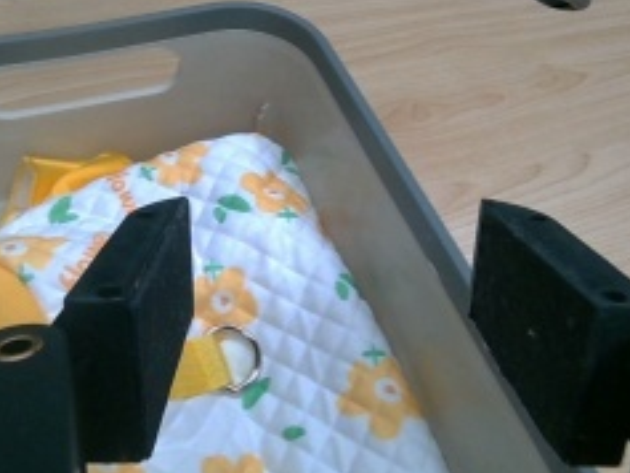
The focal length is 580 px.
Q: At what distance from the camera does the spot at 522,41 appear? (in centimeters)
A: 39.8 centimeters
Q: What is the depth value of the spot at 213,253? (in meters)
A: 0.220 meters
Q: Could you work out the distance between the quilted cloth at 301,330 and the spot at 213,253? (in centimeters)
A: 4.4 centimeters
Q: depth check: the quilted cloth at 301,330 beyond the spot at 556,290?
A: Yes
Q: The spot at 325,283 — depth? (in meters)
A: 0.219 meters
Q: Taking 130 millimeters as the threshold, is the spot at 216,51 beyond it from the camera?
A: Yes
